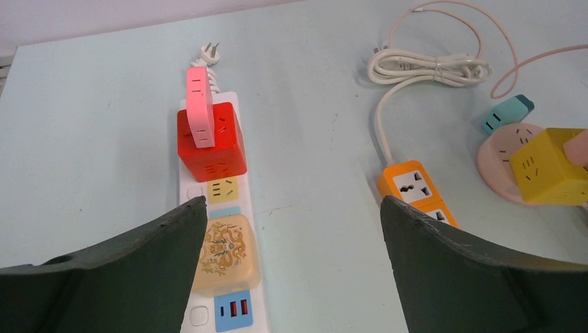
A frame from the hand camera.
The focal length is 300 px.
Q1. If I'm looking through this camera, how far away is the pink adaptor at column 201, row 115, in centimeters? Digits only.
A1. 24.6

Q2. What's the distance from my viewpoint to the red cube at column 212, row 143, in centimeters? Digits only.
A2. 27.7

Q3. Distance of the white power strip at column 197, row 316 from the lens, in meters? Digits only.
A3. 0.271

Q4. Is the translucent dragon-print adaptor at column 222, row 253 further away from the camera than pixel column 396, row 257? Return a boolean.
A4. true

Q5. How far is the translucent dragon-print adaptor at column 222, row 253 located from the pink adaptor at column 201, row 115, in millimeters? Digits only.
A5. 114

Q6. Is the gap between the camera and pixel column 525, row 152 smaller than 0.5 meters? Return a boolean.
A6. true

